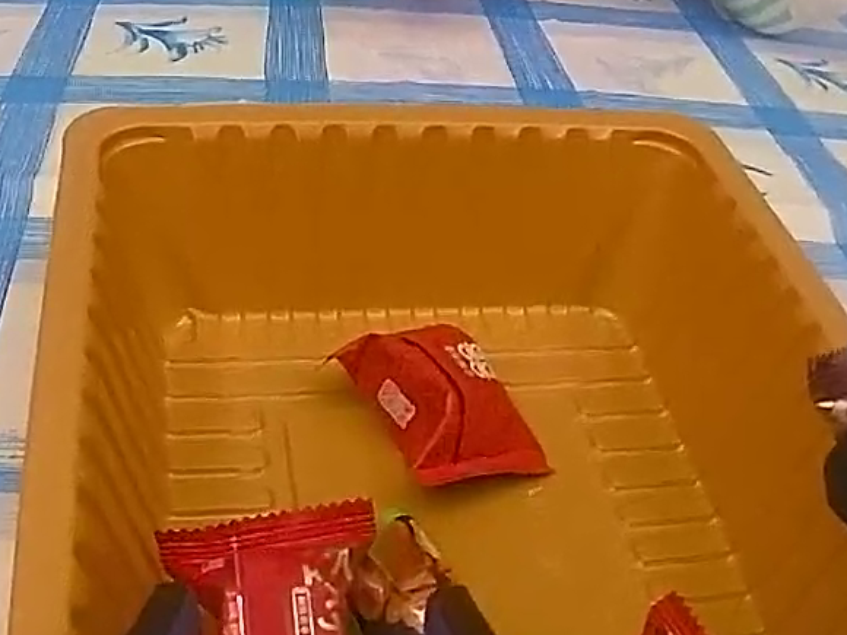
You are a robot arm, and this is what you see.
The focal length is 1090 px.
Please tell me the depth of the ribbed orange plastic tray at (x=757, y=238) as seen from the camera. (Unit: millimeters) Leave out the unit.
311

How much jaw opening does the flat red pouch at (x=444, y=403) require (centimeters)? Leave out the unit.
3.6

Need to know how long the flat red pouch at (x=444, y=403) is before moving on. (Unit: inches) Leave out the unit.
2.1

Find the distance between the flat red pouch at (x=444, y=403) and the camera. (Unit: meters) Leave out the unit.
0.307

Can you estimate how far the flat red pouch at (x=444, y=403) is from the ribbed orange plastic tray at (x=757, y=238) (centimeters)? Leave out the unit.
10.9

